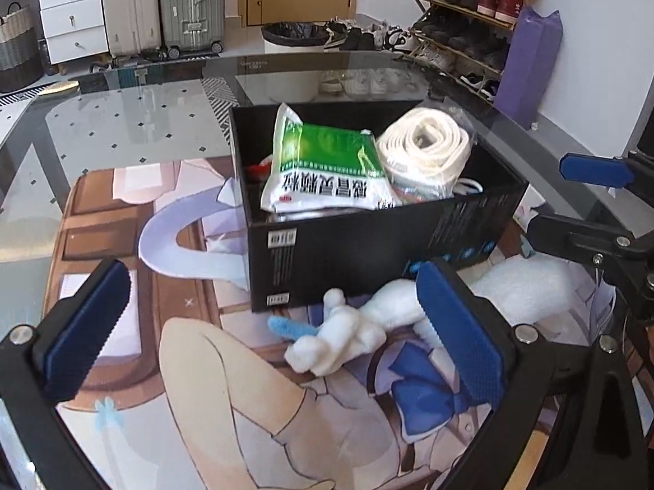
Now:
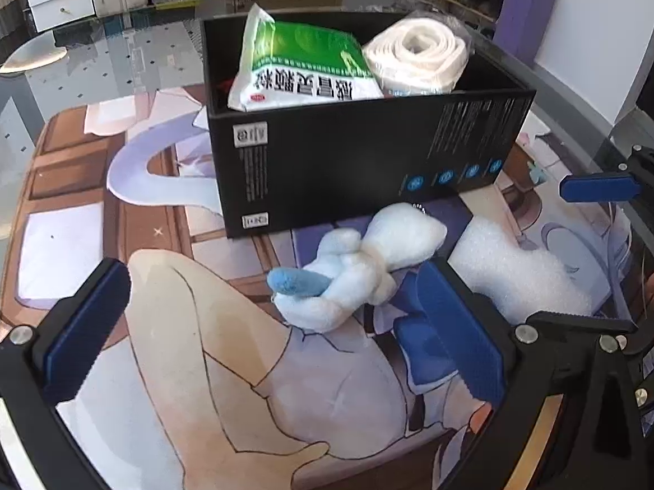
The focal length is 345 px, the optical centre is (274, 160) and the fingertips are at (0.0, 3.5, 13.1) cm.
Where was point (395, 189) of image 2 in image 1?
[399, 272]
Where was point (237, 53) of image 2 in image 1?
[266, 149]
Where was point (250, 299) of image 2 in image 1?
[271, 365]
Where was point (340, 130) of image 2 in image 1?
[356, 229]
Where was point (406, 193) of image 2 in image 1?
[407, 274]
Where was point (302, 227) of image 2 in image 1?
[317, 303]
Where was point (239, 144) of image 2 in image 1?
[272, 246]
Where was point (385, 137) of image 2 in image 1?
[393, 234]
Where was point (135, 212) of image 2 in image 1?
[167, 283]
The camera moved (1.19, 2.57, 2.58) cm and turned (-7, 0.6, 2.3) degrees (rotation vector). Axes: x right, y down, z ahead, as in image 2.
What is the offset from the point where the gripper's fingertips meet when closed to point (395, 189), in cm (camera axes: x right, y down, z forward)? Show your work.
Match in image 1: (399, 272)
Lens distortion: too large to triangulate
Depth by eye ≈ 17.5 cm
Right of the camera ≈ 6.4 cm
Down from the camera ≈ 1.5 cm
From the fingertips = (right, down, depth) - fingertips = (6.4, 1.5, 17.5) - (0.0, 3.5, 13.1) = (6.4, -2.0, 4.4) cm
Would the fingertips close on that exact spot? no
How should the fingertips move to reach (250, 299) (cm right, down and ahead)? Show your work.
Match in image 1: (271, 365)
Lens distortion: too large to triangulate
Depth by eye ≈ 15.0 cm
Right of the camera ≈ -1.1 cm
Down from the camera ≈ 6.4 cm
From the fingertips = (right, down, depth) - fingertips = (-1.1, 6.4, 15.0) - (0.0, 3.5, 13.1) = (-1.1, 2.9, 1.9) cm
Would the fingertips close on that exact spot? no
